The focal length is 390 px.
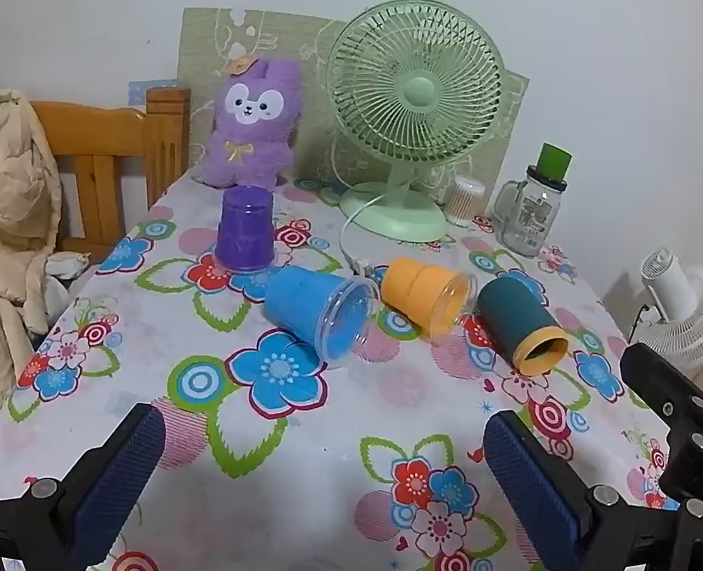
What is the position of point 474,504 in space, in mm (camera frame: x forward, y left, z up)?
(241, -93, -159)

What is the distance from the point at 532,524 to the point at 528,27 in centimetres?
71.9

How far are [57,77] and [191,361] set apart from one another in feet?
2.137

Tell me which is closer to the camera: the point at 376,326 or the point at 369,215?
the point at 376,326

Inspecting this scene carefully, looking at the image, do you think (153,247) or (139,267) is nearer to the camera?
(139,267)

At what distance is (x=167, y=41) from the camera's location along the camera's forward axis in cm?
49.8

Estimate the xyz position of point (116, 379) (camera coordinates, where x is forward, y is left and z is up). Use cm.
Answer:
(25.8, 18.6, -7.4)

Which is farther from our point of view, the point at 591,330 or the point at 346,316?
the point at 591,330

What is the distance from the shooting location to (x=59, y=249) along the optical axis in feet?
2.132

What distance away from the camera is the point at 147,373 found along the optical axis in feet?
0.892

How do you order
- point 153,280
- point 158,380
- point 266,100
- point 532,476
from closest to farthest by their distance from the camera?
point 532,476 < point 158,380 < point 153,280 < point 266,100

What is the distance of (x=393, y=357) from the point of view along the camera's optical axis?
1.150ft

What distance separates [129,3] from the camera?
442mm

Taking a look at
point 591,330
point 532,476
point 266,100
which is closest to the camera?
point 532,476

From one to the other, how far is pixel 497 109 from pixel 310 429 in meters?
0.412

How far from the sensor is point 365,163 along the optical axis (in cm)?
65.7

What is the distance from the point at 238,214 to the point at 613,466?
1.489ft

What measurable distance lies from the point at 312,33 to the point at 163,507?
63.9cm

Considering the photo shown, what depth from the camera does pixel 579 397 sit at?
35.6cm

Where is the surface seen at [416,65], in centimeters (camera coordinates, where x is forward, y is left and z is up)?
(37.8, -7.7, 24.6)

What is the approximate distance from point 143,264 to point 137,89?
39.0cm

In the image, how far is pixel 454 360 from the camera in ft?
1.197

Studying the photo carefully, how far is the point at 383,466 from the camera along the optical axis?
25.7 cm
